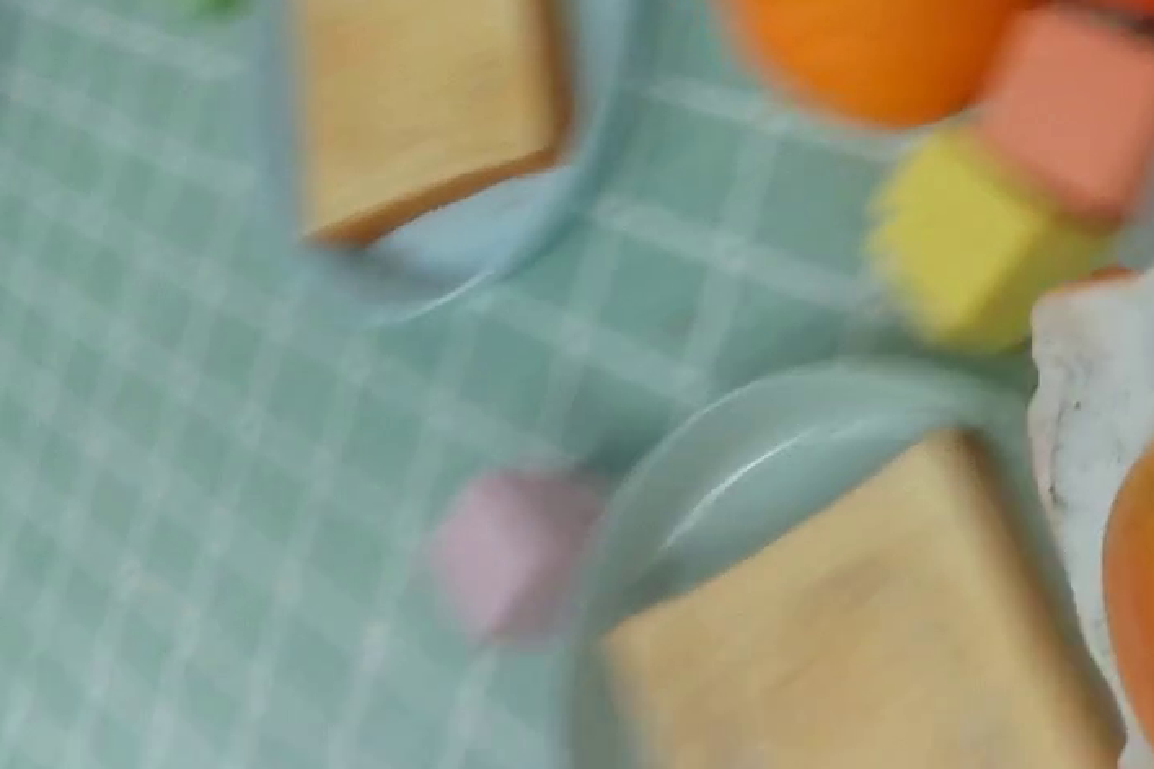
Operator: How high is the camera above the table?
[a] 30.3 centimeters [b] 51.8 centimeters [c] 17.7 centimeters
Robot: [a]
